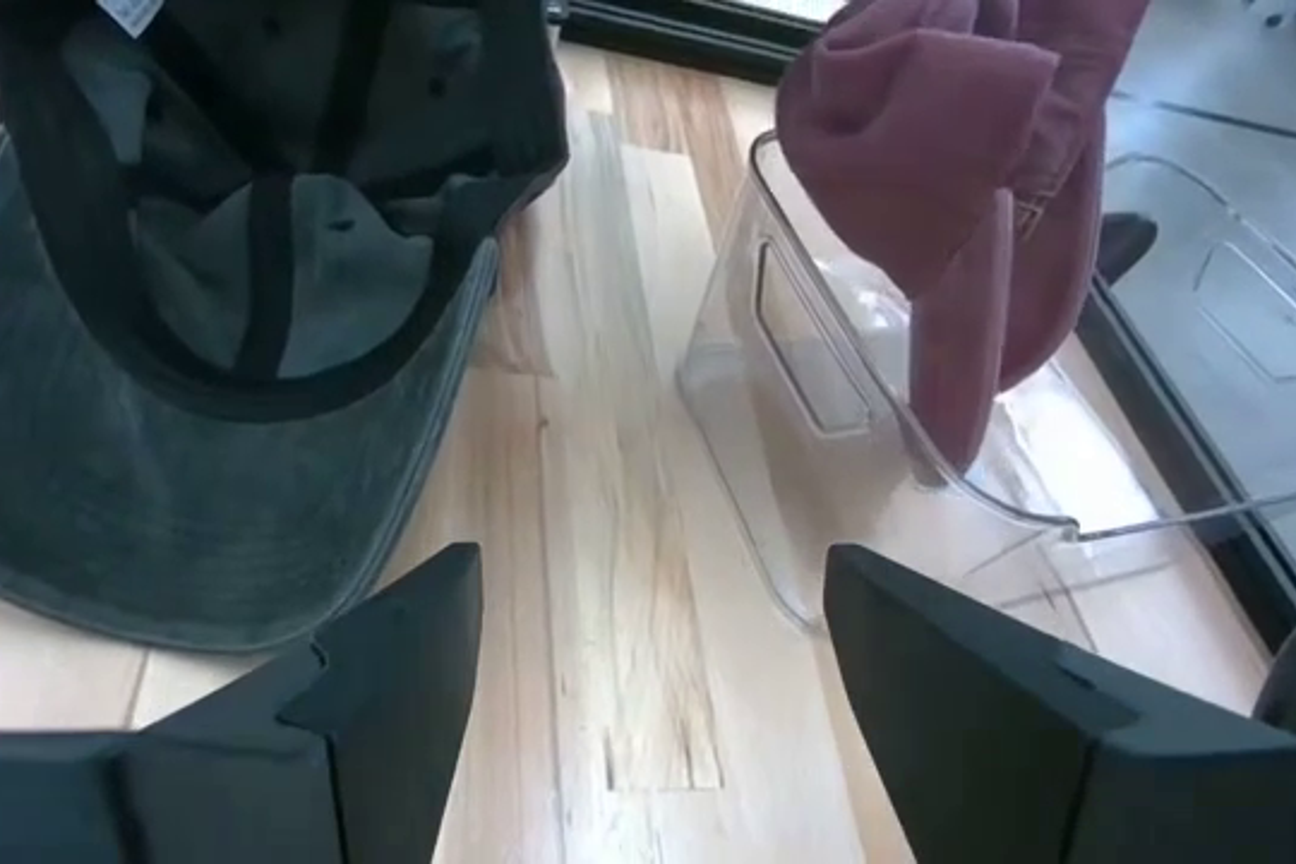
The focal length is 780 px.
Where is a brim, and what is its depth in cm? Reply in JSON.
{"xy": [181, 529], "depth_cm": 23.6}
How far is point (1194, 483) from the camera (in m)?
0.377
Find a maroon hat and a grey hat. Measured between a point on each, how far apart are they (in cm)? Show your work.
Maroon hat: pixel (944, 94), depth ≈ 19.3 cm
Grey hat: pixel (207, 279), depth ≈ 28.3 cm
Difference across the image ≈ 22.9 cm
Depth difference = 28.3 − 19.3 = 9.0 cm
Straight-line distance = √(difference across the image² + depth difference²) = √(22.9² + 9.0²) = 24.6 cm
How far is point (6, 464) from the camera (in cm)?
21.7
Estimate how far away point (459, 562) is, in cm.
9.8
